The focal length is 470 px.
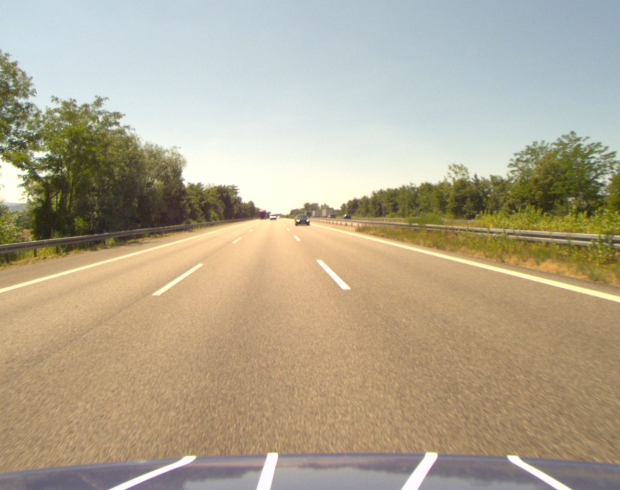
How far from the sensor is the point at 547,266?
12.6 meters

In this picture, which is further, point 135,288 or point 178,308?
point 135,288

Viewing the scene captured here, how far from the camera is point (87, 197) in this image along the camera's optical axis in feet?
101

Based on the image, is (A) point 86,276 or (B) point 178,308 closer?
(B) point 178,308

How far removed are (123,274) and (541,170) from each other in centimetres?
5091

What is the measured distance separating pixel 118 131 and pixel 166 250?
1423 cm

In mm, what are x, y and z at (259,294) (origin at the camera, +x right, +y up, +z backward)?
(-1096, -1008, -9705)

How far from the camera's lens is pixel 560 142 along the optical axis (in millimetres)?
52563

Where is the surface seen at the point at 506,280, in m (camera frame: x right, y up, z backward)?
(4.28, -0.77, -10.86)

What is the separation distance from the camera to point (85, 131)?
1050 inches

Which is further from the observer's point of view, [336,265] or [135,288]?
[336,265]

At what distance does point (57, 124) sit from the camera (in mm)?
29387

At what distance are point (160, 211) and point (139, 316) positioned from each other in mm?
48147

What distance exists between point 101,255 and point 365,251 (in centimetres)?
1216

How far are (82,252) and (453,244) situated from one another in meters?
17.0

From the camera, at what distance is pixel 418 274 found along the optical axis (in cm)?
1221

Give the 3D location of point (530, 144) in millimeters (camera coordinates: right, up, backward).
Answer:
(24924, 11607, -55477)

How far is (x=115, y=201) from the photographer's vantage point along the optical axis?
1423 inches

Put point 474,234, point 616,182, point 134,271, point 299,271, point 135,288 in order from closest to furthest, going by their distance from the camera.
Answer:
point 135,288
point 299,271
point 134,271
point 474,234
point 616,182

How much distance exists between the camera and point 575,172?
49413 millimetres

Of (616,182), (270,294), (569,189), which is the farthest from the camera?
(569,189)

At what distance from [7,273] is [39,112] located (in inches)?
727

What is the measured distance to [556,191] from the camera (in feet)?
166
